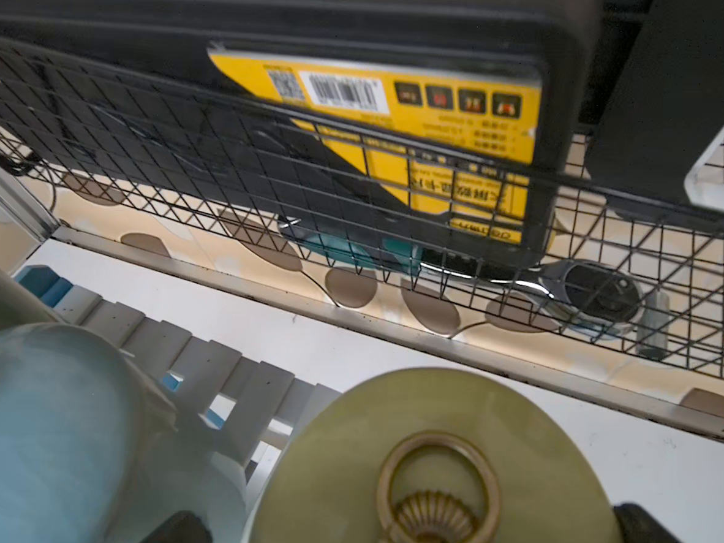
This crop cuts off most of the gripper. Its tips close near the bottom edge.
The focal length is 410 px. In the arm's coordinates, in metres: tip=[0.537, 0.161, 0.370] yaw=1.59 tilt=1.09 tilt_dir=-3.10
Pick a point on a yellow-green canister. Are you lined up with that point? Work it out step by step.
Yellow-green canister: pixel (436, 515)
Going straight down, the gripper lands at: (400, 535)
Error right in the image ≈ 0.007 m
Error up in the image ≈ -0.001 m
Image right, in the arm's axes = (cos(yaw), sin(yaw)) = (cos(1.59), sin(1.59)) = (-0.019, 1.000)
Image up, in the arm's axes = (-sin(yaw), cos(yaw)) = (-1.000, -0.019)
Move = error right · image right + error up · image up = 0.007 · (-0.019, 1.000) + (-0.001) · (-1.000, -0.019) = (0.001, 0.007) m
New position = tip + move = (0.537, 0.161) + (0.001, 0.007) = (0.538, 0.168) m
Distance to move = √(0.001² + 0.007²) = 0.007 m
Lined up (within 0.02 m)? 0.007 < 0.02, so yes
